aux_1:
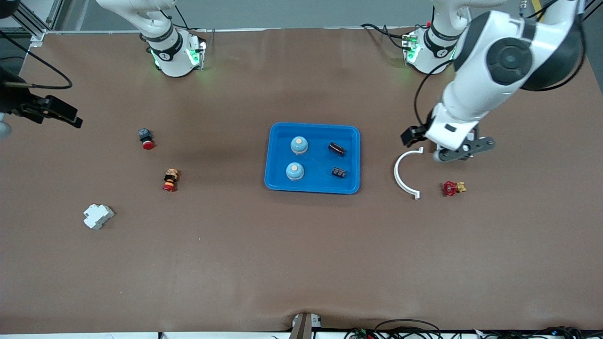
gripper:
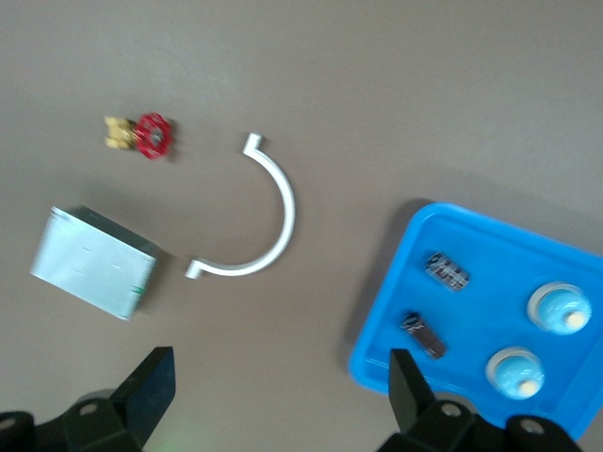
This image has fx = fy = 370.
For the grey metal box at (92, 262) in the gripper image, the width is 0.137 m.
